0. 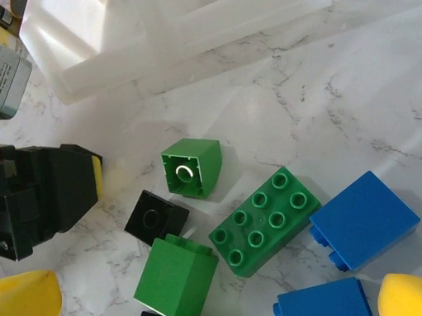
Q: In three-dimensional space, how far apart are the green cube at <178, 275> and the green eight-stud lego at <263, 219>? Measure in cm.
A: 5.9
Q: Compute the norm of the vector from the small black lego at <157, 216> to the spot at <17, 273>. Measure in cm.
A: 17.2
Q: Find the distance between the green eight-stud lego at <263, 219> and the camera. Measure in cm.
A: 18.6
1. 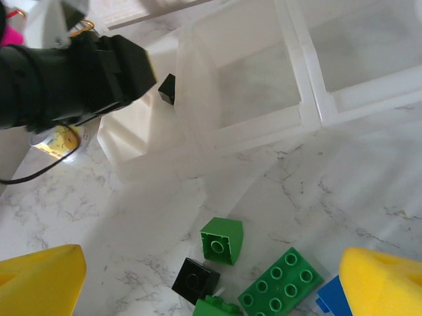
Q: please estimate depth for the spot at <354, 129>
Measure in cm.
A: 25.3
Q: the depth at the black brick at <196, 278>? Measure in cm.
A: 23.6
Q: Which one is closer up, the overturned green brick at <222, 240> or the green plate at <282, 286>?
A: green plate
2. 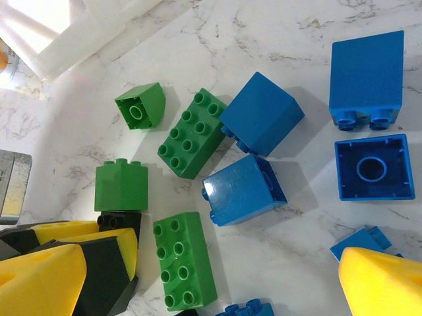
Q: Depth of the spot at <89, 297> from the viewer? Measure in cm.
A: 15.9
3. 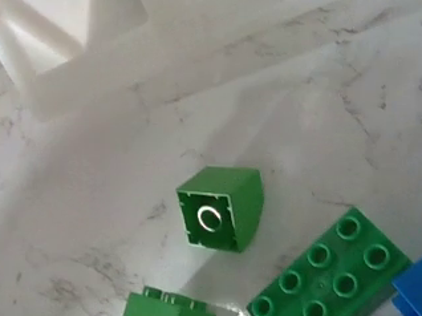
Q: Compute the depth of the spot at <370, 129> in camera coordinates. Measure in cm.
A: 24.8
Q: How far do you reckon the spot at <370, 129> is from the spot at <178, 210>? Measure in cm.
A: 10.9
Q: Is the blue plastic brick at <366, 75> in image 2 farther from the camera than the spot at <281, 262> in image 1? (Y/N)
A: N
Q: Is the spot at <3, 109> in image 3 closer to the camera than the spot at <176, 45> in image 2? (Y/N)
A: N
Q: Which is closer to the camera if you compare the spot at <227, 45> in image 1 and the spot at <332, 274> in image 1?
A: spot at <332, 274> in image 1
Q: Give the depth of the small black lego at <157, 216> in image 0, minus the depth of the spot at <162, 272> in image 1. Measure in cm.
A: -5.8
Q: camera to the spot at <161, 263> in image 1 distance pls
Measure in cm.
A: 28.4
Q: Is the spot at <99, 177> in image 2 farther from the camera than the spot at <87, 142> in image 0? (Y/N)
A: N
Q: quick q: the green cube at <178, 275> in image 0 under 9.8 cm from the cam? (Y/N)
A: N
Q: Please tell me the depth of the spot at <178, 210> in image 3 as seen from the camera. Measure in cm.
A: 28.8
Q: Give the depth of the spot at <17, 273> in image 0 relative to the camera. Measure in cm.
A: 29.6
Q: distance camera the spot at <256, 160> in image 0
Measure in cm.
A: 22.4
